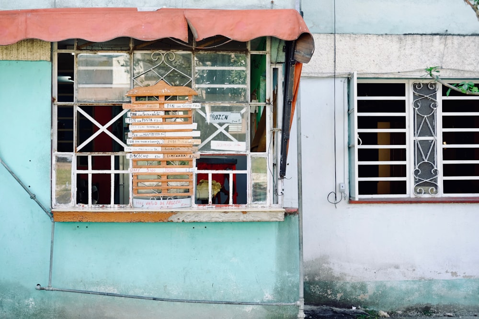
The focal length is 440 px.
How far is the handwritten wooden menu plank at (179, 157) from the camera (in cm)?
467.2
